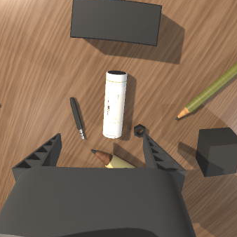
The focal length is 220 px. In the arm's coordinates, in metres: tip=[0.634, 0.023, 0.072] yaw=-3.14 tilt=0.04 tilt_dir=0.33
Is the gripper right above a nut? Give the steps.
Nut: at (137, 128)
Going straight down, the gripper lands at: (105, 119)
Offset right in the picture ≈ 0.035 m
Offset up in the picture ≈ -0.015 m
Picture right, in the arm's axes = (cos(yaw), sin(yaw)) = (cos(-3.14), sin(-3.14)) = (-1.000, -0.002)
Picture up, in the arm's axes = (-sin(yaw), cos(yaw)) = (0.002, -1.000)
Move = offset right · picture right + offset up · picture up = 0.035 · (-1.000, -0.002) + (-0.015) · (0.002, -1.000) = (-0.035, 0.015) m
Goal = tip + move = (0.634, 0.023) + (-0.035, 0.015) = (0.599, 0.038) m
Length of the move = √((-0.035)² + 0.015²) = 0.038 m
Lined up (within 0.02 m)? 0.038 ≥ 0.02, so no
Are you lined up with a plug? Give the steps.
Plug: at (76, 116)
Going straight down, the gripper lands at: (105, 119)
Offset right in the picture ≈ -0.033 m
Offset up in the picture ≈ -0.002 m
Picture right, in the arm's axes = (cos(yaw), sin(yaw)) = (cos(-3.14), sin(-3.14)) = (-1.000, -0.002)
Picture up, in the arm's axes = (-sin(yaw), cos(yaw)) = (0.002, -1.000)
Move = offset right · picture right + offset up · picture up = -0.033 · (-1.000, -0.002) + (-0.002) · (0.002, -1.000) = (0.033, 0.002) m
Goal = tip + move = (0.634, 0.023) + (0.033, 0.002) = (0.667, 0.025) m
Length of the move = √(0.033² + 0.002²) = 0.033 m
Lined up (within 0.02 m)? 0.033 ≥ 0.02, so no
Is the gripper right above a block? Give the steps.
Block: at (115, 20)
Going straight down, the gripper lands at: (105, 119)
Offset right in the picture ≈ 0.010 m
Offset up in the picture ≈ 0.100 m
Picture right, in the arm's axes = (cos(yaw), sin(yaw)) = (cos(-3.14), sin(-3.14)) = (-1.000, -0.002)
Picture up, in the arm's axes = (-sin(yaw), cos(yaw)) = (0.002, -1.000)
Move = offset right · picture right + offset up · picture up = 0.010 · (-1.000, -0.002) + 0.100 · (0.002, -1.000) = (-0.010, -0.100) m
Goal = tip + move = (0.634, 0.023) + (-0.010, -0.100) = (0.624, -0.077) m
Length of the move = √((-0.010)² + (-0.100)²) = 0.100 m
Lined up (within 0.02 m)? 0.100 ≥ 0.02, so no
